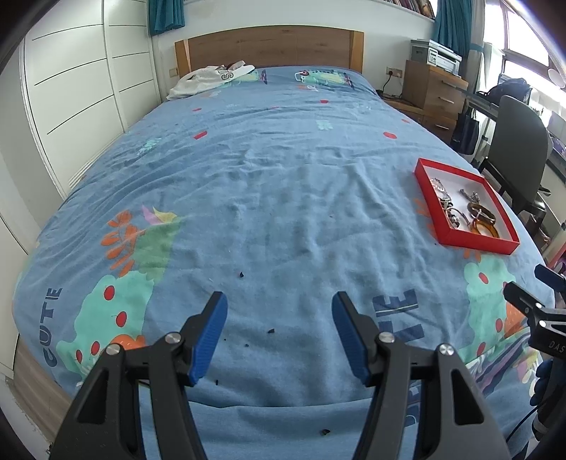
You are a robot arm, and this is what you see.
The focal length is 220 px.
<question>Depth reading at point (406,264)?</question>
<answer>Roughly 24.6 cm</answer>
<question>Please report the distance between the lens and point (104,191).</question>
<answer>Roughly 39.8 cm</answer>
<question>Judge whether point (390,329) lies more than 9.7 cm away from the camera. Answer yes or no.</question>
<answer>Yes</answer>
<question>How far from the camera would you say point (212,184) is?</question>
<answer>Roughly 36.7 cm</answer>
